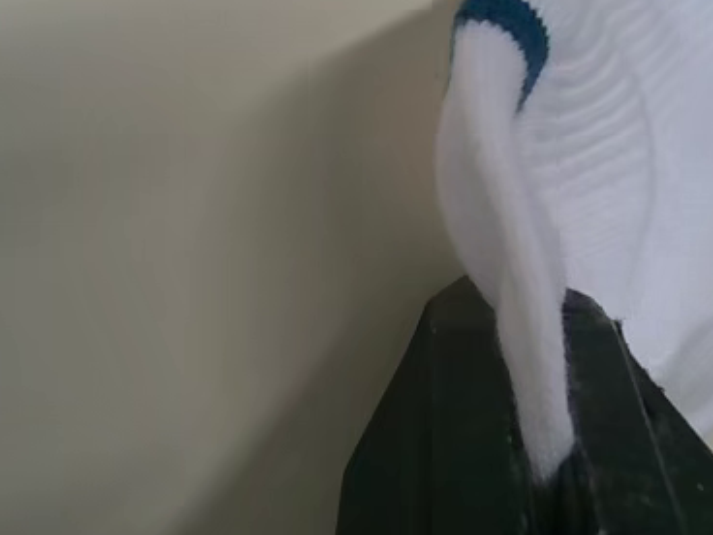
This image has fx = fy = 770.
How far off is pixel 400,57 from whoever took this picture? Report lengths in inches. The depth is 4.1in.
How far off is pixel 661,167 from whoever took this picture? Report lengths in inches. The depth is 4.6in.
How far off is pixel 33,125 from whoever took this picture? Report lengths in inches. The depth is 3.3in.
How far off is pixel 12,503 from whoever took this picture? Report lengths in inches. The depth is 3.0in.
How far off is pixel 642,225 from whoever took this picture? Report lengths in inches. The depth is 4.4in.
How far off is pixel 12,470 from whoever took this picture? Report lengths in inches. The depth is 3.0in.
